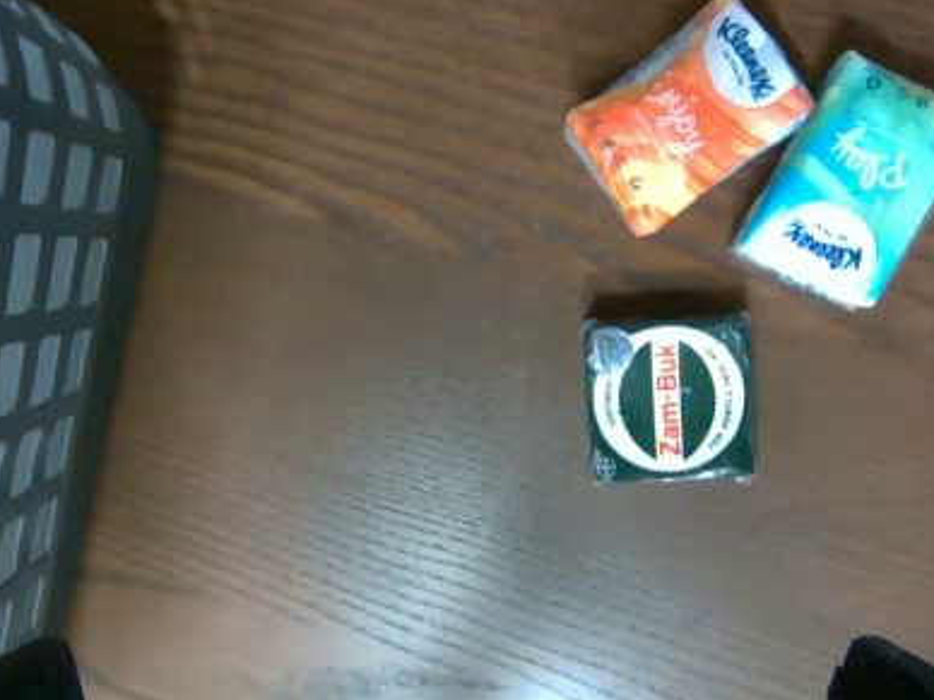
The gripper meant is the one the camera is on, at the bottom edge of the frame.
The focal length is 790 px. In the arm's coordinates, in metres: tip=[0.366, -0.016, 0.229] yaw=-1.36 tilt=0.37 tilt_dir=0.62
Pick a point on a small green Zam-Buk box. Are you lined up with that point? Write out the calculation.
Small green Zam-Buk box: pixel (670, 369)
Going straight down, the gripper lands at: (532, 419)
Error right in the picture ≈ 0.052 m
Error up in the picture ≈ 0.025 m
Picture right, in the arm's axes = (cos(yaw), sin(yaw)) = (cos(-1.36), sin(-1.36)) = (0.209, -0.978)
Picture up, in the arm's axes = (-sin(yaw), cos(yaw)) = (0.978, 0.209)
Move = error right × picture right + error up × picture up = 0.052 × (0.209, -0.978) + 0.025 × (0.978, 0.209) = (0.035, -0.046) m
New position = tip + move = (0.366, -0.016) + (0.035, -0.046) = (0.401, -0.062) m
Length of the move = √(0.035² + (-0.046)²) = 0.058 m
Lined up (within 0.02 m)? 0.058 ≥ 0.02, so no
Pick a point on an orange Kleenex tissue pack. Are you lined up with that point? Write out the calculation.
Orange Kleenex tissue pack: pixel (713, 97)
Going straight down, the gripper lands at: (532, 419)
Error right in the picture ≈ 0.062 m
Error up in the picture ≈ 0.120 m
Picture right, in the arm's axes = (cos(yaw), sin(yaw)) = (cos(-1.36), sin(-1.36)) = (0.209, -0.978)
Picture up, in the arm's axes = (-sin(yaw), cos(yaw)) = (0.978, 0.209)
Move = error right × picture right + error up × picture up = 0.062 × (0.209, -0.978) + 0.120 × (0.978, 0.209) = (0.130, -0.036) m
New position = tip + move = (0.366, -0.016) + (0.130, -0.036) = (0.496, -0.052) m
Length of the move = √(0.130² + (-0.036)²) = 0.135 m
Lined up (within 0.02 m)? 0.135 ≥ 0.02, so no
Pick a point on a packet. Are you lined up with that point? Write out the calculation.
Packet: pixel (884, 140)
Going straight down, the gripper lands at: (532, 419)
Error right in the picture ≈ 0.118 m
Error up in the picture ≈ 0.105 m
Picture right, in the arm's axes = (cos(yaw), sin(yaw)) = (cos(-1.36), sin(-1.36)) = (0.209, -0.978)
Picture up, in the arm's axes = (-sin(yaw), cos(yaw)) = (0.978, 0.209)
Move = error right × picture right + error up × picture up = 0.118 × (0.209, -0.978) + 0.105 × (0.978, 0.209) = (0.127, -0.093) m
New position = tip + move = (0.366, -0.016) + (0.127, -0.093) = (0.493, -0.109) m
Length of the move = √(0.127² + (-0.093)²) = 0.157 m
Lined up (within 0.02 m)? 0.157 ≥ 0.02, so no
